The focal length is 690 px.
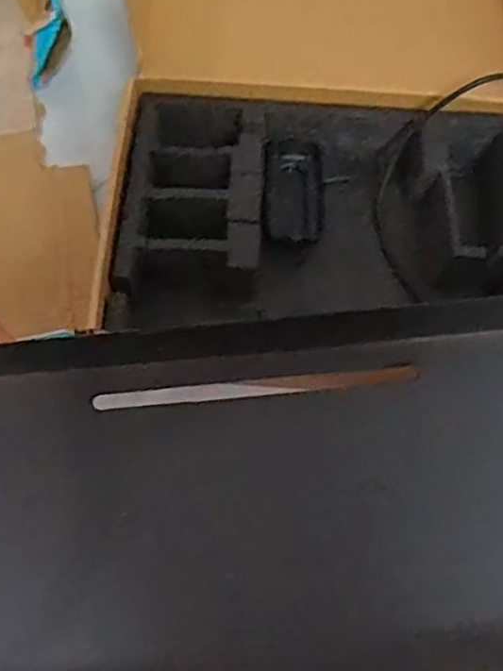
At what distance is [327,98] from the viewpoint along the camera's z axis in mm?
626

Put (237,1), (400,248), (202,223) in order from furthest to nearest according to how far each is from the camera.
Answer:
(237,1) → (400,248) → (202,223)

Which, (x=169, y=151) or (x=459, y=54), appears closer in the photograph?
(x=169, y=151)

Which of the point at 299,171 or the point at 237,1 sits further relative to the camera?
the point at 237,1

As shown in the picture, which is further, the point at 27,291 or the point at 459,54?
the point at 459,54

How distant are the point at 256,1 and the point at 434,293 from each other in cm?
35.7

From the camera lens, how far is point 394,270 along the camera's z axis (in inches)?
24.33

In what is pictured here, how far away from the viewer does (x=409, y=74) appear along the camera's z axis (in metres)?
0.658

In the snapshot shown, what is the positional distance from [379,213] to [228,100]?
17.2 cm

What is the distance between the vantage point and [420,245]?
0.613 metres

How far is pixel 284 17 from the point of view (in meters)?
0.694

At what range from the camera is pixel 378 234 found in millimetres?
633

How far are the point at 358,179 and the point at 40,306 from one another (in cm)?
31.1

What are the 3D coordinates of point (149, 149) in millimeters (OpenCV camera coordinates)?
(-89, -163, 596)

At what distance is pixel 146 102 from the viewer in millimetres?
613

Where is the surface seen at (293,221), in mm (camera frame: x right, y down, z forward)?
(37, -102, 611)

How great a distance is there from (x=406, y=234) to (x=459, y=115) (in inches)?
4.67

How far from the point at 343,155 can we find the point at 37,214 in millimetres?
291

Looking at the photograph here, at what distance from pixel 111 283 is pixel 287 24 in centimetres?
35.1

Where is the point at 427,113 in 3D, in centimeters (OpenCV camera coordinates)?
(16.0, -20.1, 62.3)

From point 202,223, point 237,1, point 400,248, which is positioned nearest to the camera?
point 202,223

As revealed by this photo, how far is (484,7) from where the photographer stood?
2.191 ft

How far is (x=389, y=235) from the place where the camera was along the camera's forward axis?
630mm
